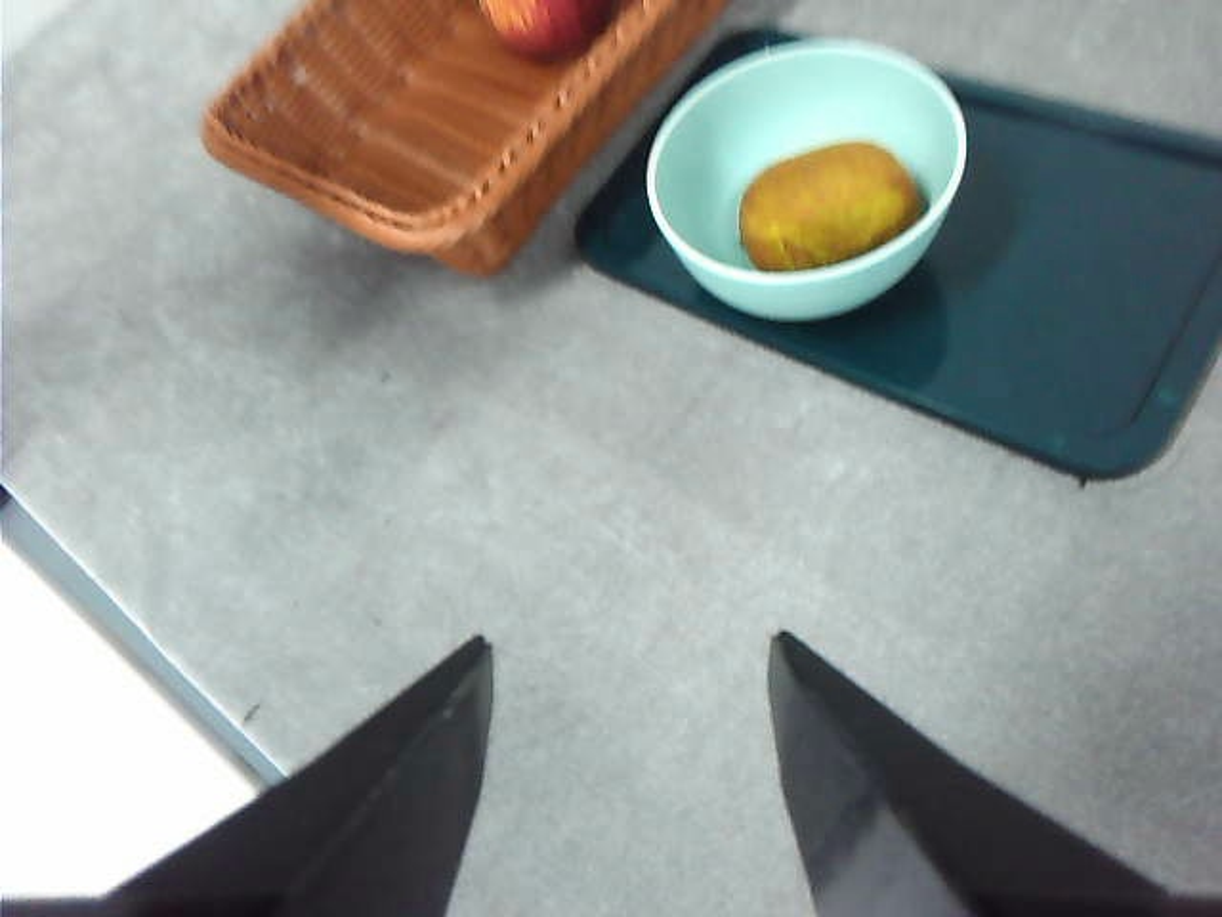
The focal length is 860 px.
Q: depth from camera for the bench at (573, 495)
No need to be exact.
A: roughly 357 millimeters
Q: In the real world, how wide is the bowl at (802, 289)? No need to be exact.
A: roughly 122 millimeters
